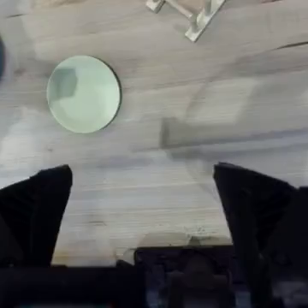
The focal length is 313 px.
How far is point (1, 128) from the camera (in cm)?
51.1
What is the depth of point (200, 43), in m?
0.43
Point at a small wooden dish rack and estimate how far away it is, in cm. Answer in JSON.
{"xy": [192, 16], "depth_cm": 42.0}
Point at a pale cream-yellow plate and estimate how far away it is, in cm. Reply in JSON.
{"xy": [84, 92], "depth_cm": 47.2}
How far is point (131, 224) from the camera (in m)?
0.49
